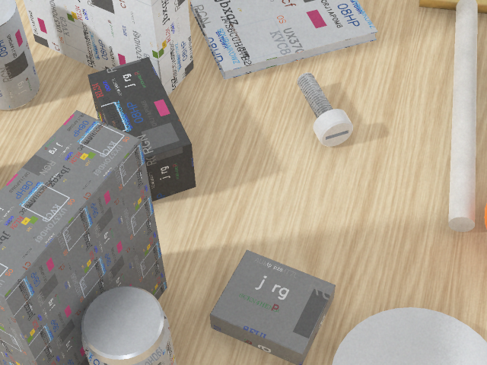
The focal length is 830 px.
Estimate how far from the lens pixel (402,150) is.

872mm

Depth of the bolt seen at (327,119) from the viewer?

853mm

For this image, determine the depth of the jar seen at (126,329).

611mm

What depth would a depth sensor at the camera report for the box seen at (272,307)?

733mm

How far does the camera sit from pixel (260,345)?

730mm

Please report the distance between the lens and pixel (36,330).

585mm

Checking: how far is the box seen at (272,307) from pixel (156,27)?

308mm

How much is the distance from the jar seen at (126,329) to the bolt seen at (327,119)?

343mm

